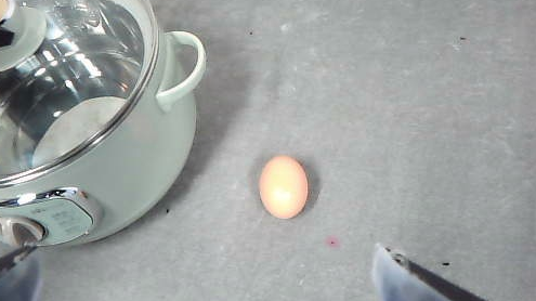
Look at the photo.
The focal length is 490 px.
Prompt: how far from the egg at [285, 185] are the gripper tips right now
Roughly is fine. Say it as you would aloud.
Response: Two hundred eighty-nine millimetres

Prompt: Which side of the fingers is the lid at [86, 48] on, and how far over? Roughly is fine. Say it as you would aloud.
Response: One hundred twenty-nine millimetres left

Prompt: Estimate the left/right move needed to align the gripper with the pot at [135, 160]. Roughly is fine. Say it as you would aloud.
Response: Sixty-seven millimetres left

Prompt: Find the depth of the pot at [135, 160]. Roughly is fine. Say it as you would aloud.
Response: Three hundred ninety-seven millimetres

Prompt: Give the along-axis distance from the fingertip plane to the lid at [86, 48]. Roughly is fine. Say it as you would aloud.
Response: Three hundred seventy-three millimetres

